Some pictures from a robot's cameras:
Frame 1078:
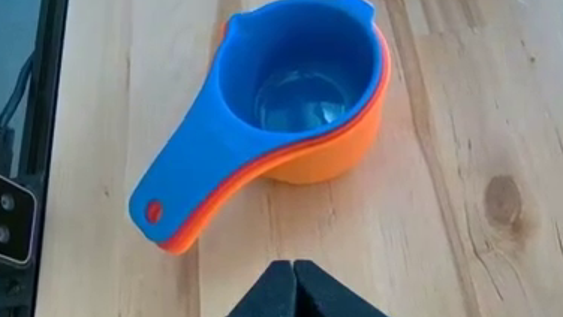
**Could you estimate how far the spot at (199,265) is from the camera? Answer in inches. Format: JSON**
{"answer_in": 10.0}

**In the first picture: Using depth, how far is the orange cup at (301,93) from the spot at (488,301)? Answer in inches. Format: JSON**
{"answer_in": 5.4}

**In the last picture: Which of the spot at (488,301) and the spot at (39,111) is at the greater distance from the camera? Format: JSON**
{"answer": "spot at (39,111)"}

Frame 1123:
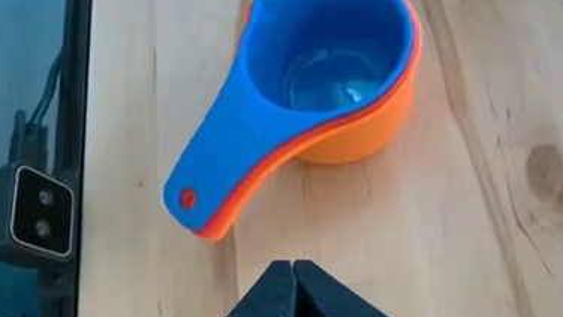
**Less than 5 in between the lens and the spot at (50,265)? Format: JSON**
{"answer": false}

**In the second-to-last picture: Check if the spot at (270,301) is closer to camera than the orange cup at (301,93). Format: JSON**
{"answer": true}

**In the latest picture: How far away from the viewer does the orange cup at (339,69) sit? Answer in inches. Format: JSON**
{"answer_in": 10.2}

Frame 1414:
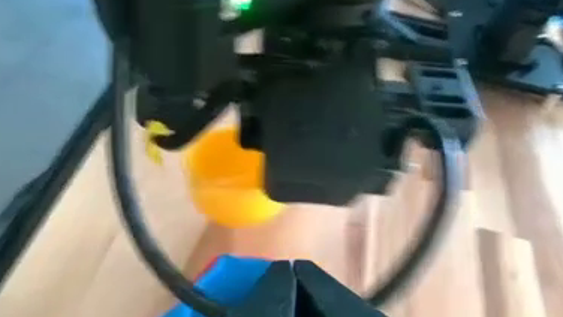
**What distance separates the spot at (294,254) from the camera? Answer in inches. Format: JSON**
{"answer_in": 13.8}

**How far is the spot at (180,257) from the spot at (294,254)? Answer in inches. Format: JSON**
{"answer_in": 3.2}

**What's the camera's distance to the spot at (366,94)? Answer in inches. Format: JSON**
{"answer_in": 8.5}

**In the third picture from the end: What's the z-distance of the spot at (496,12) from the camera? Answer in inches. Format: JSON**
{"answer_in": 11.6}

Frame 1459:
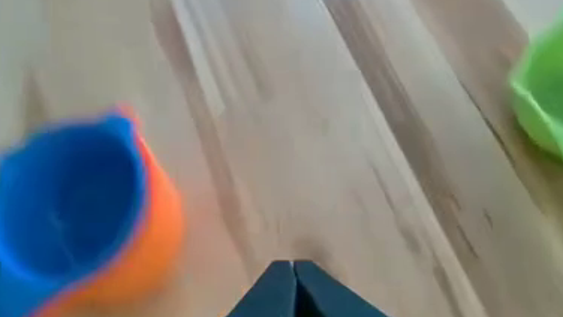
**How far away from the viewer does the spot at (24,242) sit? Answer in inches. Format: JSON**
{"answer_in": 8.6}

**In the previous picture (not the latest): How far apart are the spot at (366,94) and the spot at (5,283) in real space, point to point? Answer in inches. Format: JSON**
{"answer_in": 9.8}

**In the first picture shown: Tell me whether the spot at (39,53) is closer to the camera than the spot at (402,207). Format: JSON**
{"answer": false}

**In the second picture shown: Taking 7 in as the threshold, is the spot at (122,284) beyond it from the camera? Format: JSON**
{"answer": true}

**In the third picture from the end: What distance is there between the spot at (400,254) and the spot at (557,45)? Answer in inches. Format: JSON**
{"answer_in": 5.3}

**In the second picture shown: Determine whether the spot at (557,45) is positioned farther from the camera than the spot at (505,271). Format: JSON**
{"answer": true}

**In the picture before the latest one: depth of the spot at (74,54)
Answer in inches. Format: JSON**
{"answer_in": 69.9}

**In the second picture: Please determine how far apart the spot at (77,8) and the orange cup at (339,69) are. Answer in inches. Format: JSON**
{"answer_in": 8.5}

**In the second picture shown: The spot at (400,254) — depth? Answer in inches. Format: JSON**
{"answer_in": 9.3}

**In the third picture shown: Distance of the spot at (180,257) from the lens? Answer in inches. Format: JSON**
{"answer_in": 13.0}

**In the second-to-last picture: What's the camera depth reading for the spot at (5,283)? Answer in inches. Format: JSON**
{"answer_in": 11.5}

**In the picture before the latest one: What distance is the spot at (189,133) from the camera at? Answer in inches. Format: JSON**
{"answer_in": 9.8}

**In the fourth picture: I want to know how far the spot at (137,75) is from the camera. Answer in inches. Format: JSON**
{"answer_in": 12.1}

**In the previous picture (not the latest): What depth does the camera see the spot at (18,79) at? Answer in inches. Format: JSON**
{"answer_in": 64.1}

